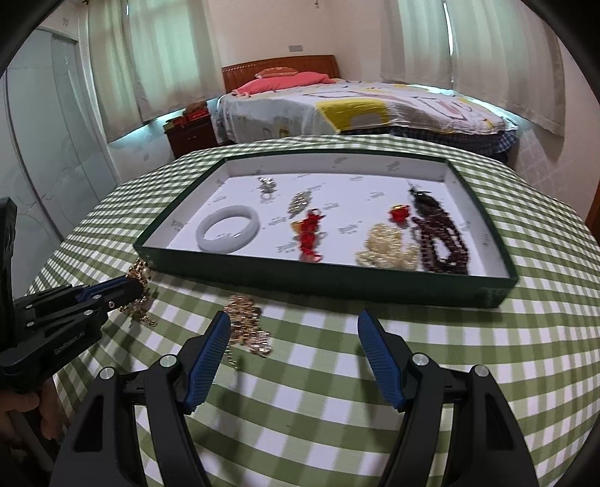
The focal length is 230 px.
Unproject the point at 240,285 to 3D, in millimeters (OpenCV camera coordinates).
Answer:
(-41, 23, 178)

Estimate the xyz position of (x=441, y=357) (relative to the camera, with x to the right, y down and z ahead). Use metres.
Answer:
(0.093, 0.063, 0.112)

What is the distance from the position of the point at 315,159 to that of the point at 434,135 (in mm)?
632

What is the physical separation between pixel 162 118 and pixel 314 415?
264.9cm

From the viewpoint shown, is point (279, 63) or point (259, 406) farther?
point (279, 63)

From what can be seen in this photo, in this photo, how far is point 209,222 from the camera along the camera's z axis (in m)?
0.242

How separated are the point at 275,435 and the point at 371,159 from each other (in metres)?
0.307

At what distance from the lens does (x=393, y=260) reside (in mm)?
156

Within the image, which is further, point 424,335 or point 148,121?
point 148,121

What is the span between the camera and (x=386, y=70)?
1.436m

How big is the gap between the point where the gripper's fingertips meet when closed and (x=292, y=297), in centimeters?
3.6

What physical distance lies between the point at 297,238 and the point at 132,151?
2643 mm

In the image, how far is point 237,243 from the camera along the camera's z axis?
8.27 inches

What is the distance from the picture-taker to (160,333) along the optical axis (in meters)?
0.154

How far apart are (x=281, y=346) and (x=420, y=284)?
0.095m

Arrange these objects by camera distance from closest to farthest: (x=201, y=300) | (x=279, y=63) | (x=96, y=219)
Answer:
(x=201, y=300) → (x=96, y=219) → (x=279, y=63)

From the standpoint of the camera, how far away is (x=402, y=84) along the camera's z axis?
1361mm

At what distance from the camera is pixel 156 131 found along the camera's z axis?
6.055ft

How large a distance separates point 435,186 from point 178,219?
324 millimetres

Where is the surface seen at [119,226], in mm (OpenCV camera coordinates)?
(-295, -53, 309)

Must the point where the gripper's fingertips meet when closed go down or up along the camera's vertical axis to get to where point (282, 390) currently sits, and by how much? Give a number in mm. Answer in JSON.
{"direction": "down", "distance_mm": 41}

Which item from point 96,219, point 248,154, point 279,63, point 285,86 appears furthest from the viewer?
point 279,63

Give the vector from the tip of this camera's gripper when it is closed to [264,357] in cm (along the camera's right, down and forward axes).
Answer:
(-1.9, 2.6, 0.5)

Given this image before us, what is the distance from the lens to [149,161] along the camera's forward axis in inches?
79.11

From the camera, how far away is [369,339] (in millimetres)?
99

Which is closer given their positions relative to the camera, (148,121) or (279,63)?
(148,121)

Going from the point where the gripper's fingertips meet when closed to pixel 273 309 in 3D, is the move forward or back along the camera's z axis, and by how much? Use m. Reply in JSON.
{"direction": "forward", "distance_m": 0.031}
